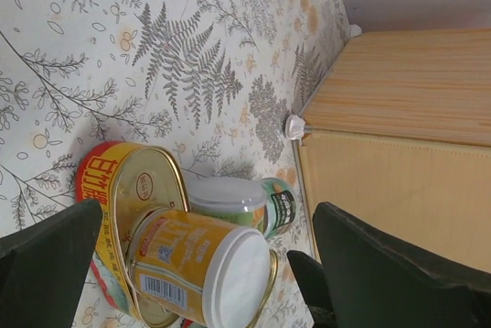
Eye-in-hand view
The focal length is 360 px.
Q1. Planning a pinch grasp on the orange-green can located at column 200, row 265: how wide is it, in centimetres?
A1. 6.1

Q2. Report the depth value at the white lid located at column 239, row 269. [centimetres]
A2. 20.7

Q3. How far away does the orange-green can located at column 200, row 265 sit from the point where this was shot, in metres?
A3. 0.201

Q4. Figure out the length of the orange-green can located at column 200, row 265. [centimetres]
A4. 9.4

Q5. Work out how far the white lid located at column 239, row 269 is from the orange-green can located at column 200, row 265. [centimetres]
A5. 2.3

